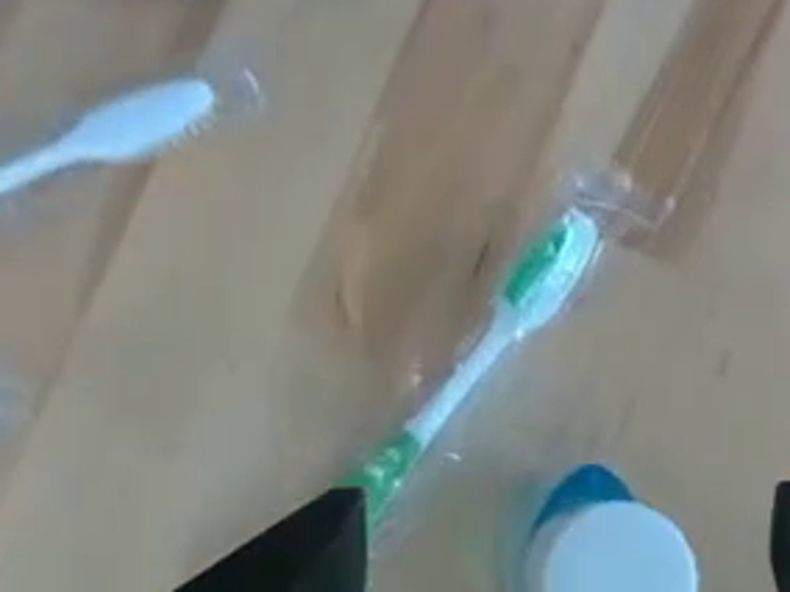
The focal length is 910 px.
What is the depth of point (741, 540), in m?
0.21
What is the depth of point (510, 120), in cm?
22.3
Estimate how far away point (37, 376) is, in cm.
20.6
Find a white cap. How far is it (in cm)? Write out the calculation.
Pixel: (613, 565)
Edge pixels: (527, 582), (696, 582)
Span in the image = 696 − 527 = 169 px
Physical span ≈ 2.3 cm
Depth = focal length × physical span ÷ span in the image = 910 × 2.3 ÷ 169 = 12.4 cm
